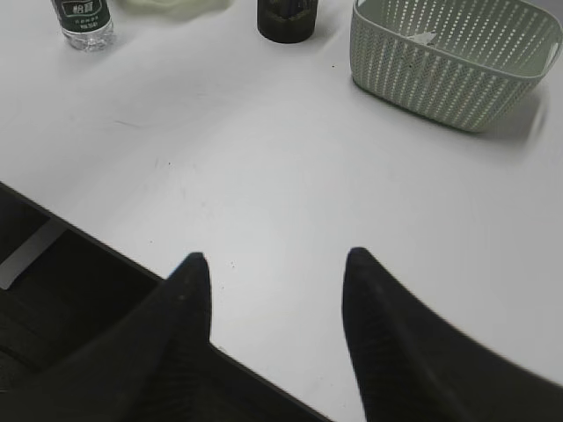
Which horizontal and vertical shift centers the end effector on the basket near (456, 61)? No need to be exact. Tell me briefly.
The offset is 171 mm right and 19 mm up.
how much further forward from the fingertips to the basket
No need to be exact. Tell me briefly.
318 mm or so.
